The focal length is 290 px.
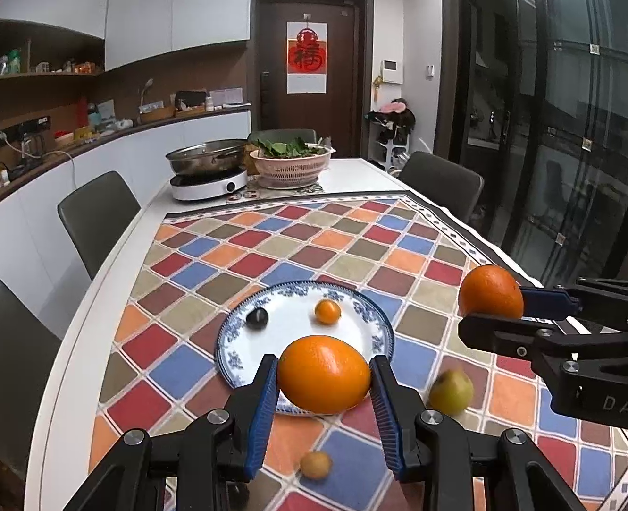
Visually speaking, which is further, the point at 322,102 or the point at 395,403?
the point at 322,102

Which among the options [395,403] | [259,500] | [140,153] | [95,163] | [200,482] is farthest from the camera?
[140,153]

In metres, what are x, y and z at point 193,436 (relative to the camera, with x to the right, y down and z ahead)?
(-0.032, 0.046, 0.060)

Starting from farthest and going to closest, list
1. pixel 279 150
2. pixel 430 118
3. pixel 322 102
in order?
1. pixel 322 102
2. pixel 430 118
3. pixel 279 150

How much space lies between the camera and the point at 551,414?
0.220 meters

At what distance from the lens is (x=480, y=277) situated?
5.18 inches

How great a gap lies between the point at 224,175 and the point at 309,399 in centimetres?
79.6

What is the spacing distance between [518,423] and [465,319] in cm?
23.4

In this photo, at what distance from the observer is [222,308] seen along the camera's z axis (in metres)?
0.402

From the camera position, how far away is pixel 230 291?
17.22 inches

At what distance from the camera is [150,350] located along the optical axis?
12.92 inches

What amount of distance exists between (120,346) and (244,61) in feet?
6.991

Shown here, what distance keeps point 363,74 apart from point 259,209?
198.7 centimetres

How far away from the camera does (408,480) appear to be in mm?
54

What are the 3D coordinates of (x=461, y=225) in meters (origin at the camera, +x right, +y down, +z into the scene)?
(0.364, -0.081, 0.654)

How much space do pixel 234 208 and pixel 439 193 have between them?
606 mm

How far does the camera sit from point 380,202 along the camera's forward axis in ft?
2.531

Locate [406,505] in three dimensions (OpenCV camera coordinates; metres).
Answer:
(0.079, 0.212, 0.171)

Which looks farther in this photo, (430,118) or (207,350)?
(430,118)

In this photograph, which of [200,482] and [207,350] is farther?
[207,350]

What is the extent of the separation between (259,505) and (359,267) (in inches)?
15.25

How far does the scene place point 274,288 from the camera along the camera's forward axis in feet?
1.377

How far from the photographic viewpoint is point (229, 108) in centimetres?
177.9
